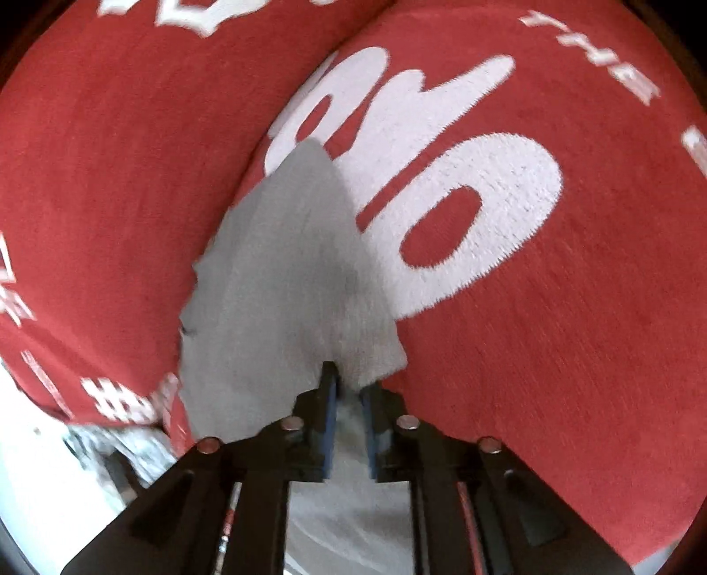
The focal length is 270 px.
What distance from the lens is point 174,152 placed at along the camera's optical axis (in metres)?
0.151

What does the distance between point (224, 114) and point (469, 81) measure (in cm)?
16.3

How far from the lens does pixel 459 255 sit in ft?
0.310

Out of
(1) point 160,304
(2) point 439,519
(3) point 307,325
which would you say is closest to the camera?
(2) point 439,519

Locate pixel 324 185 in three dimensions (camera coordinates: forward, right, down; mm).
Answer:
(138, -12, -62)

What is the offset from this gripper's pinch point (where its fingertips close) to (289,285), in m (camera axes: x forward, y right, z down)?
(0.029, -0.035, -0.045)

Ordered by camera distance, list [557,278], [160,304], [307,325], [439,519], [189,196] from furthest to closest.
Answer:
[160,304] → [189,196] → [307,325] → [557,278] → [439,519]

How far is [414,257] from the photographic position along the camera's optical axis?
0.352 ft

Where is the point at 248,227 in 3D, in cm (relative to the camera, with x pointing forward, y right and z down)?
(18.6, -7.2, -5.3)

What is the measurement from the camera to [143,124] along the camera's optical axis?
0.374 feet

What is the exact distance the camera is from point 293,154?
0.157 metres

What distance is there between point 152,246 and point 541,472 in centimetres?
31.9

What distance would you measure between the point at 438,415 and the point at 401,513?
69 mm

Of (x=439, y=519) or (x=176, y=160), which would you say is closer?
(x=439, y=519)

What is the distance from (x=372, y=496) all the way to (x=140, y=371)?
0.472 m

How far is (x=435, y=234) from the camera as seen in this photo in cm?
10.1

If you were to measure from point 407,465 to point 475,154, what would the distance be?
11.2 centimetres

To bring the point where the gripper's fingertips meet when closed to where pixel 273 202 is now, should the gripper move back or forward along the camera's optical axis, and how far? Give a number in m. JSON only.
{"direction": "forward", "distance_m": 0.032}

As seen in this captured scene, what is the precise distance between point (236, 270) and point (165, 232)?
9.6 cm

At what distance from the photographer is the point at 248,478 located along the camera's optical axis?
0.185 ft

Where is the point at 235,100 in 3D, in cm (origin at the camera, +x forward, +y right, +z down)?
(14.3, -8.0, -14.2)

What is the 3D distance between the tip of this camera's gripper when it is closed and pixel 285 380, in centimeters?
5.8

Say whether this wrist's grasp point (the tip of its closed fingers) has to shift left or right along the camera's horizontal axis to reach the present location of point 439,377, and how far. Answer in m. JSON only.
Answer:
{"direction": "right", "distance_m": 0.034}

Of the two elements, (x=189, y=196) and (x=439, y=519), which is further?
(x=189, y=196)

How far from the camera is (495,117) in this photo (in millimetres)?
80

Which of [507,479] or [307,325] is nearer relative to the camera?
[507,479]

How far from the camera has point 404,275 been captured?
0.110 meters
